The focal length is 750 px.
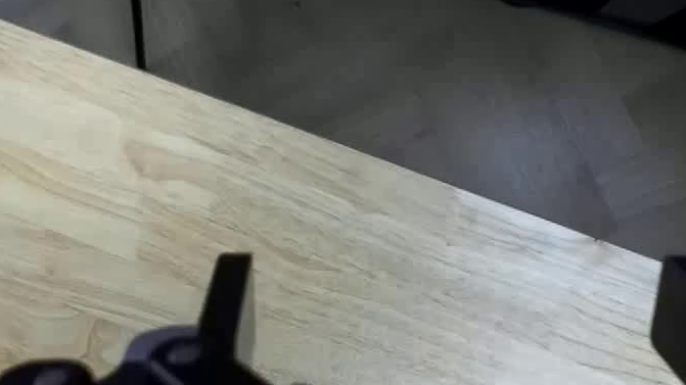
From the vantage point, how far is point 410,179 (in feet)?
1.79

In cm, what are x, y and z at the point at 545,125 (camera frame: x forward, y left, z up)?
(140.5, -37.4, 12.5)

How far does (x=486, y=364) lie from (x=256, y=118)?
0.24 m

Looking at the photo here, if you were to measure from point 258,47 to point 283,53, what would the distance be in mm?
52

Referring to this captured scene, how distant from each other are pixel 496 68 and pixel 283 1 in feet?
1.41

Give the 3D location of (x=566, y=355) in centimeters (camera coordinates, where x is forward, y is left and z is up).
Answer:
(53.8, -15.8, -11.6)

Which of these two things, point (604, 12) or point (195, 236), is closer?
point (195, 236)

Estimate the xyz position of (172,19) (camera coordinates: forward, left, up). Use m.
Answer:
(1.480, 0.340, 0.344)

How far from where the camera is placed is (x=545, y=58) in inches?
55.29

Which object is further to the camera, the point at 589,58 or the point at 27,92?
the point at 589,58

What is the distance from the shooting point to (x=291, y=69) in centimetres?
145.7

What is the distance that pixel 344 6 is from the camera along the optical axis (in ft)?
4.74

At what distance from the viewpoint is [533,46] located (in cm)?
140.6

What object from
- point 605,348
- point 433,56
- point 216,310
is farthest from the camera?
point 433,56

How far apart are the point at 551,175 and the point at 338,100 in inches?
16.63

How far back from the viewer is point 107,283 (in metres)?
0.57

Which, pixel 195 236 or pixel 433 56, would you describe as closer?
pixel 195 236

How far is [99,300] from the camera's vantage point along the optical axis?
22.54 inches

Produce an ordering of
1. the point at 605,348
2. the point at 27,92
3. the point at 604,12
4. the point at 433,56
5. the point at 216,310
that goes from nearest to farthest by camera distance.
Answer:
the point at 216,310
the point at 605,348
the point at 27,92
the point at 604,12
the point at 433,56

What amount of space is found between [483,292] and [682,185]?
98.5cm

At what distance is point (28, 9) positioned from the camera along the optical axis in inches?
60.29

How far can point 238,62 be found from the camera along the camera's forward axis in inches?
57.79

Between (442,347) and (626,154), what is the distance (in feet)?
3.18
